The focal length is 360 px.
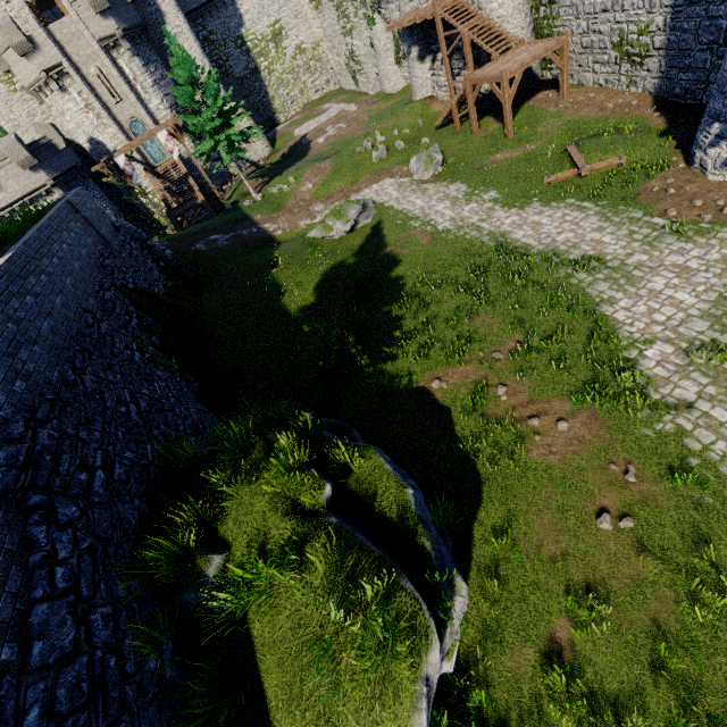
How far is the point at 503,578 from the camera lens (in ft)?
24.5

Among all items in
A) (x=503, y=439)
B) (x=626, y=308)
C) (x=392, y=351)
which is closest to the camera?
(x=503, y=439)

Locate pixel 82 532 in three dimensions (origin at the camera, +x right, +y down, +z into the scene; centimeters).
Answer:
(-448, 269, 579)

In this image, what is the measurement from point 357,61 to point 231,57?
15303 mm

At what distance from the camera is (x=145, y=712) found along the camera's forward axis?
4.94m

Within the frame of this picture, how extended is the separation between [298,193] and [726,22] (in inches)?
921

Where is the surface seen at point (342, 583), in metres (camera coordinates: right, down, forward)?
(-0.29, 3.07, 5.07)

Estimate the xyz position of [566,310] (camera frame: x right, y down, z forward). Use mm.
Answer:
(6336, -1651, 11359)

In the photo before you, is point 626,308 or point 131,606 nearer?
point 131,606

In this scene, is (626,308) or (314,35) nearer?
(626,308)

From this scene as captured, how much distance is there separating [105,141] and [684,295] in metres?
45.5

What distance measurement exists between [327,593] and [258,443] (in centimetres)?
338

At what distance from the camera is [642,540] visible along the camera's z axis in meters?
7.01

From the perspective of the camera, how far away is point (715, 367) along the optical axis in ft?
28.1

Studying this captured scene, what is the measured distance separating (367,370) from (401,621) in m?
8.85

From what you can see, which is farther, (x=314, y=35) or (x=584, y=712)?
(x=314, y=35)

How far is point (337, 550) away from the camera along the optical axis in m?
5.39

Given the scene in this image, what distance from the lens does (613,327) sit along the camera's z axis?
10.3 metres

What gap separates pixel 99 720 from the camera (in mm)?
4496

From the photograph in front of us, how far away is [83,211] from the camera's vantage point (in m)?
15.3

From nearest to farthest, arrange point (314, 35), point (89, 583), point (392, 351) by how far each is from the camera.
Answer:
point (89, 583)
point (392, 351)
point (314, 35)

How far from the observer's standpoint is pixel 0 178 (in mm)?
29594

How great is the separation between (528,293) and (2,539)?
45.5 feet
